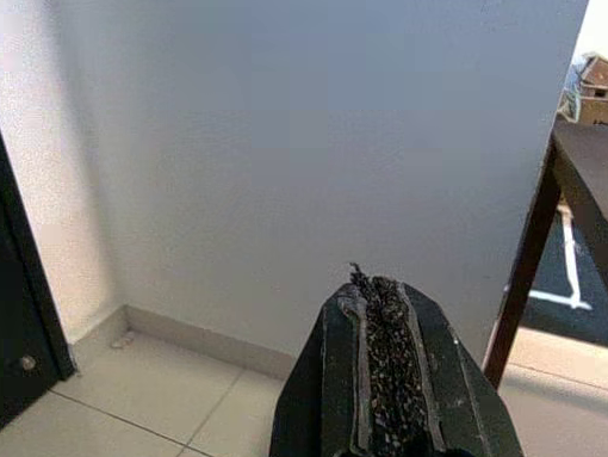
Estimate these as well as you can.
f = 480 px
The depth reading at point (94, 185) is 114.0 cm.
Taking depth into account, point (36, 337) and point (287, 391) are 116.9 cm apart.
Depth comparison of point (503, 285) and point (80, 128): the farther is point (80, 128).
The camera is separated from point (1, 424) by 104.3 cm.
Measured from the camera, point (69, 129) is 105.4 cm away.
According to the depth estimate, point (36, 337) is 107.2 cm from the camera.
